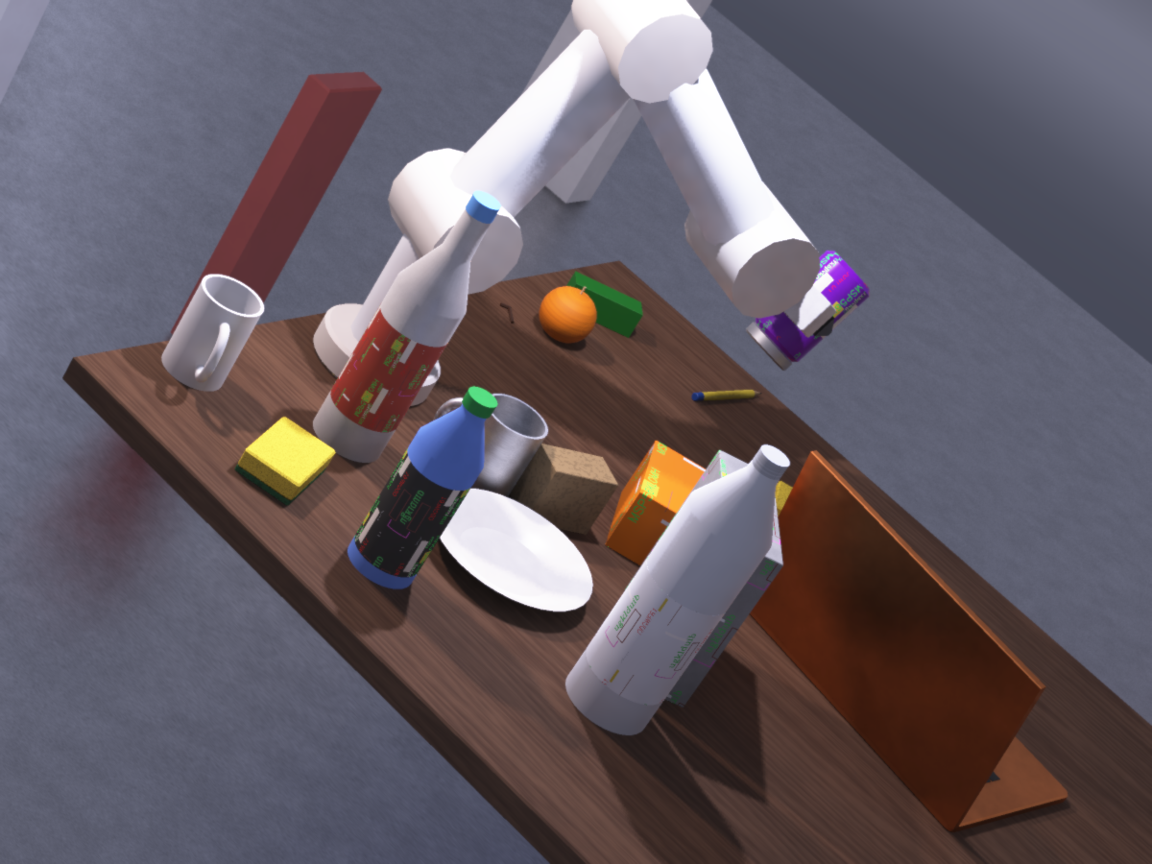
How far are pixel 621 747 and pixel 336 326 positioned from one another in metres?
0.580

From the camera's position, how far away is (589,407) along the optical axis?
2.962m

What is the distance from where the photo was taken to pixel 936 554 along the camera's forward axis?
312.2cm

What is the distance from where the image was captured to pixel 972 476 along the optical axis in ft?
19.312

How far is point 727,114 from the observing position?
2668 mm

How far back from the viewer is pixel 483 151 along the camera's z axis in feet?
8.661

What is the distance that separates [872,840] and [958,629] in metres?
0.221

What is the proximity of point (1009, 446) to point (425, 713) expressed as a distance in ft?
13.084

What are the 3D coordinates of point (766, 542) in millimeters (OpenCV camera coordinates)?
(173, 100, 2364)

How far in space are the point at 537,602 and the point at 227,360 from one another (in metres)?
0.384

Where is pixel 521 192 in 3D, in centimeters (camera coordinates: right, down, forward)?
(-5.5, -24.3, 264.4)

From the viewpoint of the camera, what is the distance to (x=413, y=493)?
239.8 cm

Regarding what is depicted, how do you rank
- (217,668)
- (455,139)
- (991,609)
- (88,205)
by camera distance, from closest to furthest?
1. (991,609)
2. (217,668)
3. (88,205)
4. (455,139)

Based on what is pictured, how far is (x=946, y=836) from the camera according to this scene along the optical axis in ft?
8.550

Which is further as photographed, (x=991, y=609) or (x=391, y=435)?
(x=991, y=609)

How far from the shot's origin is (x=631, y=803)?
2368 mm

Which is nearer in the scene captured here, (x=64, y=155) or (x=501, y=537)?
(x=501, y=537)
